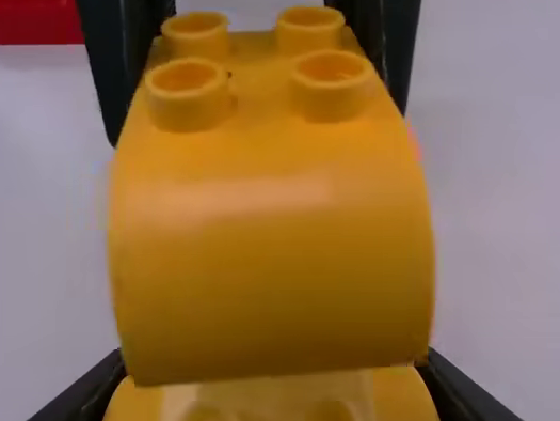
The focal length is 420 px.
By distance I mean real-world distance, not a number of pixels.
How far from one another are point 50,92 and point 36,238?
0.281 ft

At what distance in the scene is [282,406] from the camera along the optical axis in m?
0.058

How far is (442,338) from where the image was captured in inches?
4.25

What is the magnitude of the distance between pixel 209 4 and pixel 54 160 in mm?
135

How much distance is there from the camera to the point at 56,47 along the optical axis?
21.0 centimetres

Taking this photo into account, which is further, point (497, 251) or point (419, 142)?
point (419, 142)

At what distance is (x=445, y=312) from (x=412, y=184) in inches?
3.12

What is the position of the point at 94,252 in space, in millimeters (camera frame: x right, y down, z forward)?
(-58, 13, 128)

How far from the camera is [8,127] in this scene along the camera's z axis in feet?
0.559

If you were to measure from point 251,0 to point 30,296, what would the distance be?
0.196 meters

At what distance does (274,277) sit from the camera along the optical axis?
45 millimetres

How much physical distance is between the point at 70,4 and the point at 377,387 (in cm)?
21.5

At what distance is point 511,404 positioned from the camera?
97mm

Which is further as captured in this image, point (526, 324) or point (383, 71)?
point (526, 324)

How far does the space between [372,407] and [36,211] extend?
5.04 inches

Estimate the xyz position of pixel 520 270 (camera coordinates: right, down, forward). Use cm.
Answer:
(6.9, 1.7, 12.0)

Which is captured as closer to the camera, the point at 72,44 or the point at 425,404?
the point at 425,404

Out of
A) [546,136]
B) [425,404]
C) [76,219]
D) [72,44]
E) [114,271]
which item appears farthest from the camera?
[72,44]

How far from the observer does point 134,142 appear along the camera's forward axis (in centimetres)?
5.0

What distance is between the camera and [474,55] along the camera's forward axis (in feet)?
0.640

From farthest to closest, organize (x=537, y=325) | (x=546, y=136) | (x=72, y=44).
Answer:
(x=72, y=44)
(x=546, y=136)
(x=537, y=325)

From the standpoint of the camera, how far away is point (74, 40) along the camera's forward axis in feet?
0.687

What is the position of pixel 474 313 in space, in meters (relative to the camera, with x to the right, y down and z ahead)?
(0.052, 0.028, 0.112)
